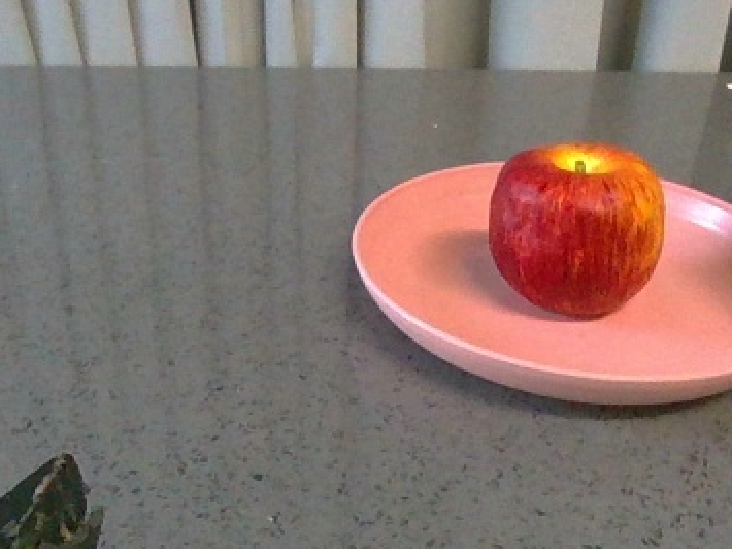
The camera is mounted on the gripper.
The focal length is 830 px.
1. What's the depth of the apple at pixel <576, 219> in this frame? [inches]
12.3
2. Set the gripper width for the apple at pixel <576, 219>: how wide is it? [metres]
0.067
